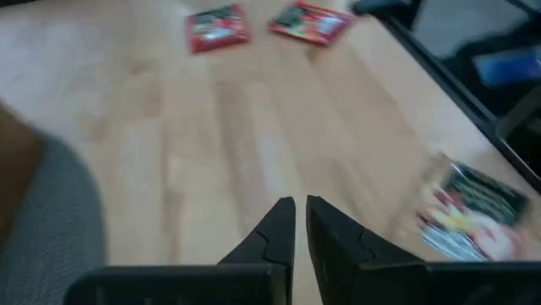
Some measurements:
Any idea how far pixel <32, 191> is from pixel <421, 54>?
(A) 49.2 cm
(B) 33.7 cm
B
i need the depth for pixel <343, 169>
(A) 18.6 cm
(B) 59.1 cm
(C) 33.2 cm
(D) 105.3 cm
A
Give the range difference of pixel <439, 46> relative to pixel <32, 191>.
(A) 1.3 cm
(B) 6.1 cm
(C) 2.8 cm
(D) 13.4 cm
B
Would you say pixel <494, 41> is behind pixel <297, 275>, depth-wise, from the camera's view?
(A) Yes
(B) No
A
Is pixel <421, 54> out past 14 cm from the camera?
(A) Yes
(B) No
A
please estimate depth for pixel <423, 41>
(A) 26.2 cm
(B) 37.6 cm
A
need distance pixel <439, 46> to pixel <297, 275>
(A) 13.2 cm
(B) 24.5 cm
B
